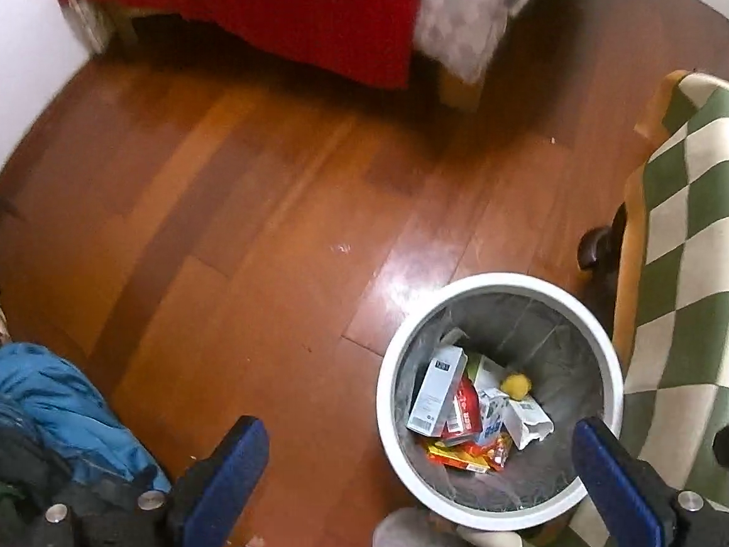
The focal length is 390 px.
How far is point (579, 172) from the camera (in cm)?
74.0
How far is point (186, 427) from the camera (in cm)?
56.2
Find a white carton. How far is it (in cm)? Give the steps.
Pixel: (433, 400)
Opposite edges: (421, 434), (455, 346)
Apparent size = sqrt((455 - 421)^2 + (434 - 346)^2) = 94 px
True size: about 10.8 cm
Distance from the camera = focal length * true size / apparent size = 390 * 10.8 / 94 = 44.8 cm
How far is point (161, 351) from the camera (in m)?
0.595
